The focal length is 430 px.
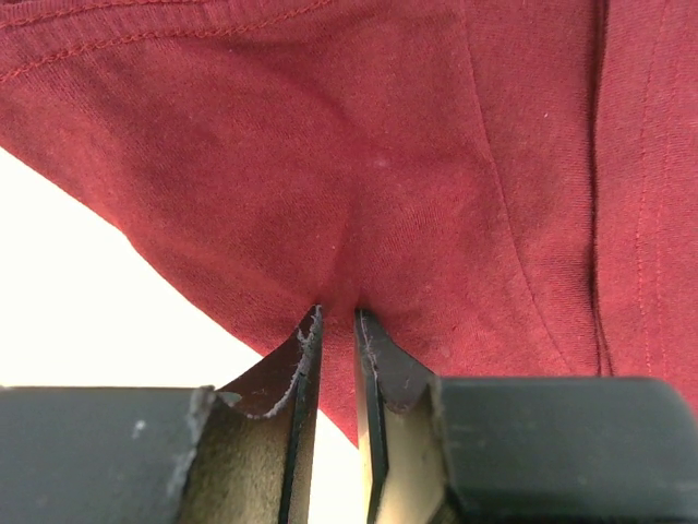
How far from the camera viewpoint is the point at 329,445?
18.1 cm

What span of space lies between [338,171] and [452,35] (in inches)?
1.74

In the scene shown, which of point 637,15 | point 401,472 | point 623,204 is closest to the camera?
point 401,472

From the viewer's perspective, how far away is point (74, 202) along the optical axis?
0.134 meters

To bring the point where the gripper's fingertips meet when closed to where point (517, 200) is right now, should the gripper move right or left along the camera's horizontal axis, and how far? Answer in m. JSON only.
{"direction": "right", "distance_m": 0.052}

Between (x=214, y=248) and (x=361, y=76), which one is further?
(x=214, y=248)

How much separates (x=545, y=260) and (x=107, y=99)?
0.432ft

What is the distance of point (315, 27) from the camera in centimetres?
10.2

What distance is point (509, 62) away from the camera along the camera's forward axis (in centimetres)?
10.6

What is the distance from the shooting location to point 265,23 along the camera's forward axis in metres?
0.101

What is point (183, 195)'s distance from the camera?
12.0cm

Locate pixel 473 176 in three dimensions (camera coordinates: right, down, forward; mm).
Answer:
(35, -25, 120)

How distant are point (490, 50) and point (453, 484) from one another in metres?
0.103

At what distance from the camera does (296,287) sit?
0.456ft

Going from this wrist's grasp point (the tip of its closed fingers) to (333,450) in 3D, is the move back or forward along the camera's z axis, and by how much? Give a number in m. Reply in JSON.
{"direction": "forward", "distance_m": 0.033}

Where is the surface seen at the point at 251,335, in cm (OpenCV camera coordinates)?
(-3.4, 2.5, 14.9)

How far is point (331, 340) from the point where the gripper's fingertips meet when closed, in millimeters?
9

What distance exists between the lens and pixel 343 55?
10.6cm

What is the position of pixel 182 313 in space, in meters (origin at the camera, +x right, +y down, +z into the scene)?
(-0.060, 0.018, 0.152)

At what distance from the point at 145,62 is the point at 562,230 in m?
0.123

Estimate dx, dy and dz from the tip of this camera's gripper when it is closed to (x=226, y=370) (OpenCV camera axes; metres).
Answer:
(-0.044, 0.022, 0.014)

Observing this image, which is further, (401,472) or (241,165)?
(241,165)

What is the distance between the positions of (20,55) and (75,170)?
3.0 cm

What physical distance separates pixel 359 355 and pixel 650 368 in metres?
0.110

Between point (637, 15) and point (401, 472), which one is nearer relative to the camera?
point (401, 472)

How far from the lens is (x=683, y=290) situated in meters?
0.135

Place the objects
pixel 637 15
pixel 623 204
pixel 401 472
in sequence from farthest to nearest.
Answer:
pixel 623 204
pixel 637 15
pixel 401 472
